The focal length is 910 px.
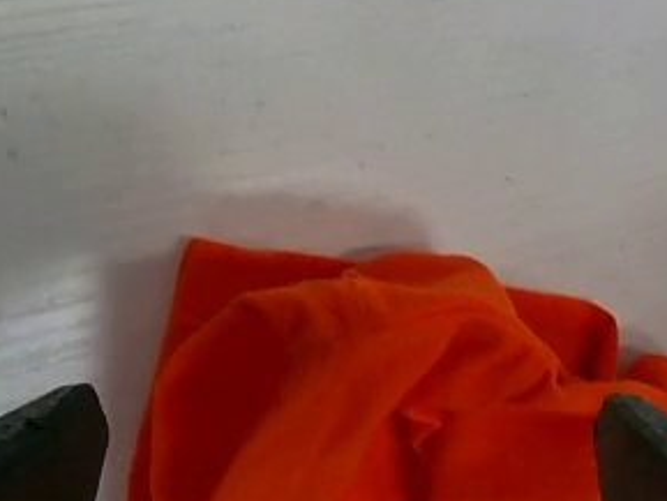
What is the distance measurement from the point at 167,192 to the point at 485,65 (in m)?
0.09

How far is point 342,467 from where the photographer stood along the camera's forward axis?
0.19 m

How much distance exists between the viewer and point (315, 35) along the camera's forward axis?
0.19 metres

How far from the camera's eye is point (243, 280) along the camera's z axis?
0.20m

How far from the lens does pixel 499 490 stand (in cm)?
22.0

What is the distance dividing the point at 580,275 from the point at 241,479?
12.8 cm

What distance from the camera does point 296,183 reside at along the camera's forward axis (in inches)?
7.92

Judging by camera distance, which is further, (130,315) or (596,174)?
(596,174)

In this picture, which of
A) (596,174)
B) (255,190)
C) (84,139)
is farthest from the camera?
(596,174)

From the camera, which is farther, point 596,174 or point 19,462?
point 596,174

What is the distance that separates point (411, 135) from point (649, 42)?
0.08 meters

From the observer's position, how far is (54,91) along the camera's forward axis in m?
0.17

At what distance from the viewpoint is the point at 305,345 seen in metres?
0.17

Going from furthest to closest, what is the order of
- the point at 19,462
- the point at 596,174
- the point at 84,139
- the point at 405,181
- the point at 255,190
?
1. the point at 596,174
2. the point at 405,181
3. the point at 255,190
4. the point at 84,139
5. the point at 19,462

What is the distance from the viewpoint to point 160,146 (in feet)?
0.60

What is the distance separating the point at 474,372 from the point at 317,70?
0.247 feet

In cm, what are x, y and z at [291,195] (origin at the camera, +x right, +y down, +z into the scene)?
(-0.9, -1.2, 20.1)

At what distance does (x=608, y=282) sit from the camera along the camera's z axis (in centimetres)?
26.8

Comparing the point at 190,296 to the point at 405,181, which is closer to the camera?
the point at 190,296

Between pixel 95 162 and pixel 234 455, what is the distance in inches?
2.45

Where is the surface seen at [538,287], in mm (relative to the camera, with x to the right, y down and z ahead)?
(58, 10, 252)

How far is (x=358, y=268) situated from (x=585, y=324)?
0.09 m

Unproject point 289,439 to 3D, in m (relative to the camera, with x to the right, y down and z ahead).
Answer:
(-0.008, 0.037, 0.177)
